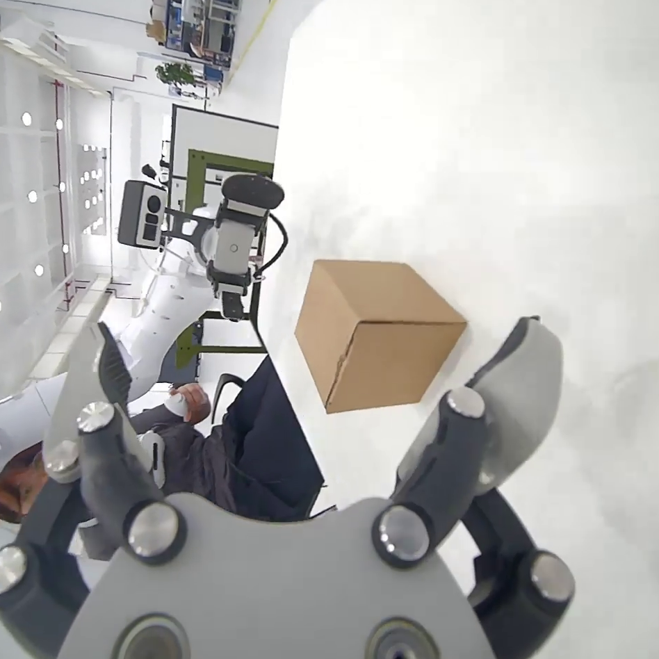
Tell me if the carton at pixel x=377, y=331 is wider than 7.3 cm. Yes
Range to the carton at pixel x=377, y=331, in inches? Depth: 8.0 in.
